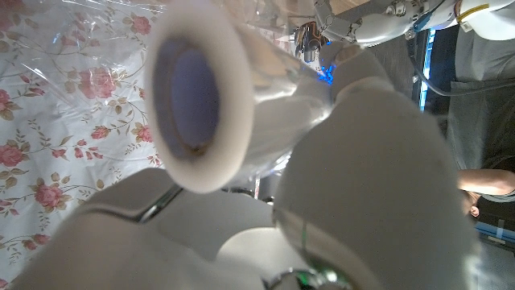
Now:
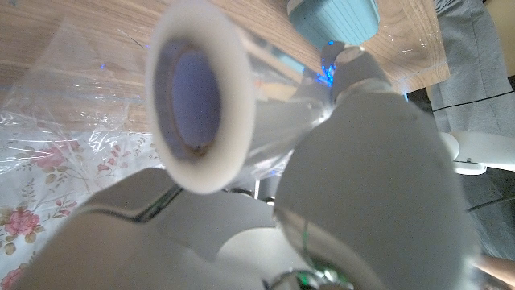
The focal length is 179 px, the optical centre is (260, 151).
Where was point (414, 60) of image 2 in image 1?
out of view
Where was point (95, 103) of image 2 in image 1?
out of view
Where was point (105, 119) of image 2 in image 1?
out of view
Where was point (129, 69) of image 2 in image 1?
out of view
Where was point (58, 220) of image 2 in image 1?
[32, 99]
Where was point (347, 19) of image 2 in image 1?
out of view
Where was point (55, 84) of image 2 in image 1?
out of view
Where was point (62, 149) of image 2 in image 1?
out of view
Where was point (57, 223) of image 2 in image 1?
[32, 102]
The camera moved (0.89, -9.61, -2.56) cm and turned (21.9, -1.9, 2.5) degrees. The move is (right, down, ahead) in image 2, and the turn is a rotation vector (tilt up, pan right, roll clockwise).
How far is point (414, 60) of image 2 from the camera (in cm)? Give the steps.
Match in image 1: out of view, so can't triangulate
Estimated depth ≈ 44.7 cm
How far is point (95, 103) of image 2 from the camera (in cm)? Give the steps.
Match in image 1: out of view, so can't triangulate
Estimated depth ≈ 38.3 cm
